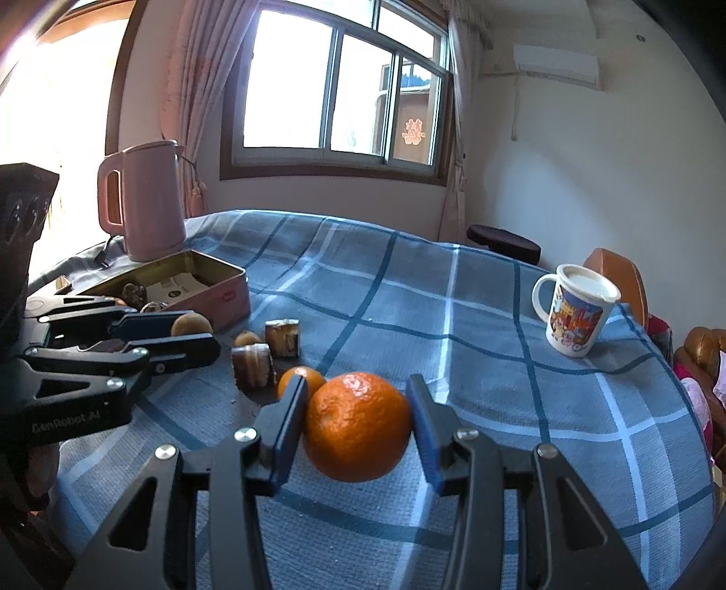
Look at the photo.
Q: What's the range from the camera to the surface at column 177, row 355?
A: 4.6 inches
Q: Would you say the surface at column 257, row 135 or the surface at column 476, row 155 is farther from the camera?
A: The surface at column 476, row 155
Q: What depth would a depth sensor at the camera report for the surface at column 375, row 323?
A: 12.0 inches
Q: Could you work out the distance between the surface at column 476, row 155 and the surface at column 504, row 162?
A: 11.9 inches
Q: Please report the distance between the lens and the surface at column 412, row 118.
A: 70.5 inches
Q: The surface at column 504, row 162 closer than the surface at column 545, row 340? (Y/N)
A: N
